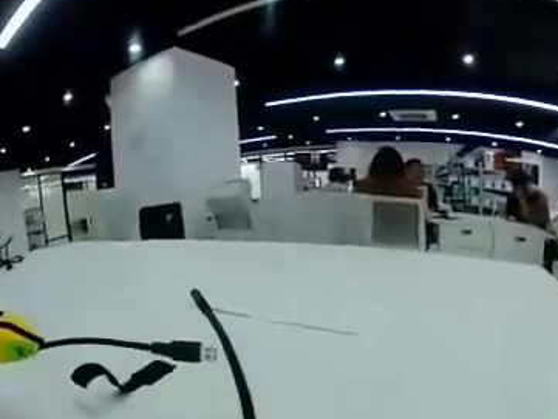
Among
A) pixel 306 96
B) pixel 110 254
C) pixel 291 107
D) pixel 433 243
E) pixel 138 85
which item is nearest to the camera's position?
pixel 110 254

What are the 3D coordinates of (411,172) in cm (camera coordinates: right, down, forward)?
(133.6, -43.4, 311.2)

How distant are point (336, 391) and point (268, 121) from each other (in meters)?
5.995

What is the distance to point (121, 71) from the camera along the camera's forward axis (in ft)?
10.426

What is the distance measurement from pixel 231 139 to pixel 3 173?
4.470 meters

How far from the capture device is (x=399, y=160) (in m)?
2.050

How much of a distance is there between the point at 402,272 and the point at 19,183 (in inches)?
253.89

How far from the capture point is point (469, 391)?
24.1cm

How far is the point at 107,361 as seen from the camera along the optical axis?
1.056ft

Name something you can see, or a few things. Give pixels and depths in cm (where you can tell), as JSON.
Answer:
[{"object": "cable", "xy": [244, 393]}, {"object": "white pillar", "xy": [175, 133], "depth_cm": 290.1}, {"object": "black Velcro strap", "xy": [141, 376], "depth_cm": 28.8}, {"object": "metal plug", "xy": [190, 350]}]

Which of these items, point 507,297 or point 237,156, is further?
point 237,156

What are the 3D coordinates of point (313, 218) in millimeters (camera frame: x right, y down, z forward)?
(125, 32, 1199)

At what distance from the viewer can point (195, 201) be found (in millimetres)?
3102

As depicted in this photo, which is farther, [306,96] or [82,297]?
[306,96]

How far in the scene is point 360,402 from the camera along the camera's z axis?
0.800 feet

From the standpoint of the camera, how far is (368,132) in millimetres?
6353

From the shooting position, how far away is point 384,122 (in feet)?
19.969

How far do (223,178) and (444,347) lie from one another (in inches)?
129.99
